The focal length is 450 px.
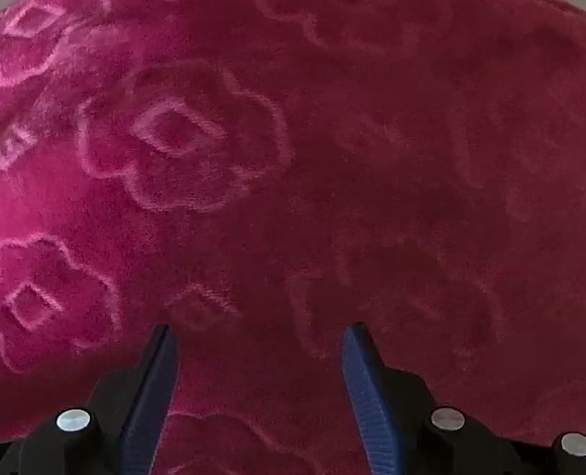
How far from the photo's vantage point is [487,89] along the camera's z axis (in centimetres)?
18.4

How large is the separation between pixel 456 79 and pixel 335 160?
0.069 m

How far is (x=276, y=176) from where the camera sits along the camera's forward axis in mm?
175

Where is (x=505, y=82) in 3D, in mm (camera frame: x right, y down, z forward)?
(101, -71, 184)

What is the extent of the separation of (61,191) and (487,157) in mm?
184

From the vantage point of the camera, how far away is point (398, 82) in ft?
0.594

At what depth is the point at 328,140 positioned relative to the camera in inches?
7.01

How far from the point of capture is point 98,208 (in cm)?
17.0

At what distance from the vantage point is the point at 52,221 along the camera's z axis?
0.169 metres

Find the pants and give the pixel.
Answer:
(266, 192)

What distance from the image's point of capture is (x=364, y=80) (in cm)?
18.0

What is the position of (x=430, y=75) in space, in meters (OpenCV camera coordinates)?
(0.061, -0.070, 0.182)

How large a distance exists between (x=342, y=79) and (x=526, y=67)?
0.309 feet

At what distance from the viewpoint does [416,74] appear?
0.596ft
